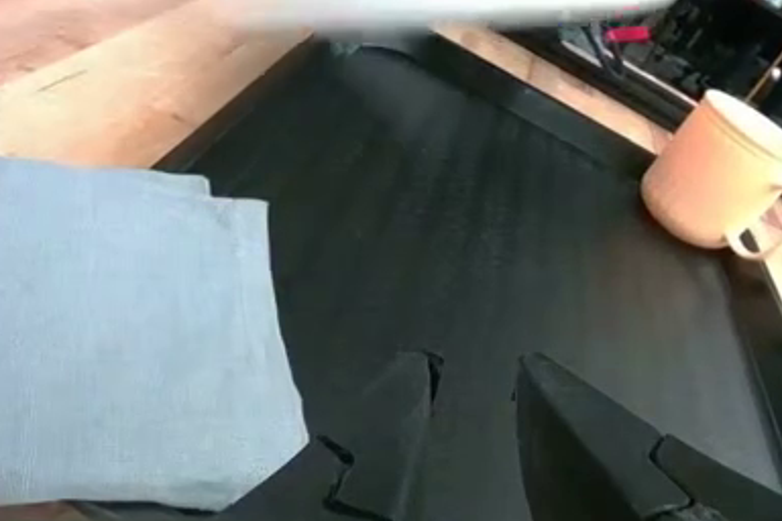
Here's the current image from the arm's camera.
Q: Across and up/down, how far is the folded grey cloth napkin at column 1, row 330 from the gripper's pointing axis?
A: Aligning the claw with the folded grey cloth napkin at column 1, row 330 in the gripper's frame takes 128 mm to the left and 22 mm down.
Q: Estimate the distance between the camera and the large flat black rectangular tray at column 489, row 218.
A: 382 mm.
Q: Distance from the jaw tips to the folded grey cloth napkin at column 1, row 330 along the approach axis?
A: About 71 mm.
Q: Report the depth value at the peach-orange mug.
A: Approximately 443 mm.
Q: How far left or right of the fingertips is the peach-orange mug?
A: Roughly 190 mm to the right for the peach-orange mug.
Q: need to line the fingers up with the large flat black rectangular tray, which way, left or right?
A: Pretty sure it's right.
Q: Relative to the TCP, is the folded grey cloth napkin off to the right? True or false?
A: false
